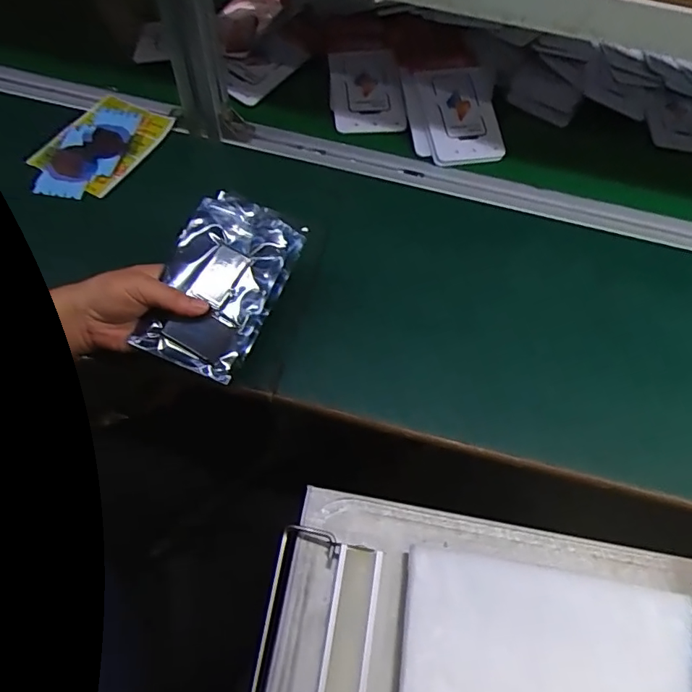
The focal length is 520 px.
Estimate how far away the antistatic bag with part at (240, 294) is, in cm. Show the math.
Edge pixels: (257, 203), (179, 367)
True size: about 15.7 cm
Apparent size = sqrt((257 - 179)^2 + (367 - 203)^2) = 182 px
Distance from the camera = focal length * true size / apparent size = 520 * 15.7 / 182 = 44.9 cm
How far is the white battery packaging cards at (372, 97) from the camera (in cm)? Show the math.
Edge pixels: (367, 51), (367, 133)
True size: about 10.5 cm
Apparent size = 133 - 51 = 82 px
Distance from the camera = focal length * true size / apparent size = 520 * 10.5 / 82 = 66.6 cm
